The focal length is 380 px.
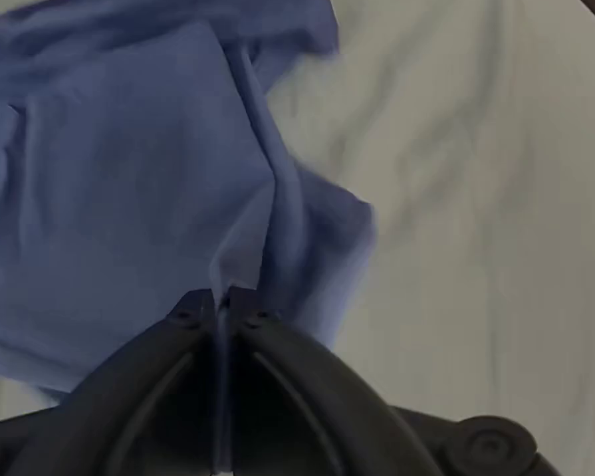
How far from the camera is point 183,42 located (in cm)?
19.9

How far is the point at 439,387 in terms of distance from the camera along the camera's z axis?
6.73 inches

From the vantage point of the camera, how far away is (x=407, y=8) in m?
0.237

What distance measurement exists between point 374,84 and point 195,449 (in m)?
0.209

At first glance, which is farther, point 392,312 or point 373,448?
point 392,312

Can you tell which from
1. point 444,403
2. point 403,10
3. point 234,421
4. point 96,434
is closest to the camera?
point 96,434

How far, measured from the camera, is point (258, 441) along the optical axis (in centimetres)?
8.8

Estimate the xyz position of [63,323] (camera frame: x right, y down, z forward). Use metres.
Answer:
(-0.117, 0.051, 0.170)

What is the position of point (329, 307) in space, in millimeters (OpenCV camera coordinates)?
(15, 32, 177)

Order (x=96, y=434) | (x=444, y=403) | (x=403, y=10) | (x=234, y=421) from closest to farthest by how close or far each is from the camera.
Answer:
(x=96, y=434) < (x=234, y=421) < (x=444, y=403) < (x=403, y=10)

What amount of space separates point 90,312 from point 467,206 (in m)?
0.204

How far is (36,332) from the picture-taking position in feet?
0.546

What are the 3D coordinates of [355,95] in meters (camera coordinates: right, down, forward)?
(0.037, -0.083, 0.214)

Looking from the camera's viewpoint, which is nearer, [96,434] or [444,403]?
[96,434]

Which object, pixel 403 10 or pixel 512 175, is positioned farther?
pixel 403 10

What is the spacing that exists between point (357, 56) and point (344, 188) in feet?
0.307

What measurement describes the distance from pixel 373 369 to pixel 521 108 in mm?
181

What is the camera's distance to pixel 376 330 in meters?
0.178

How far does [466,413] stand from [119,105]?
250 mm

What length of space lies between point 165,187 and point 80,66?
0.108 meters

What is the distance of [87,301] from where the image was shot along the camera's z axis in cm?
17.4

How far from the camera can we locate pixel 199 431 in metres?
0.087

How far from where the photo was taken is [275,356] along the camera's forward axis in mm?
81
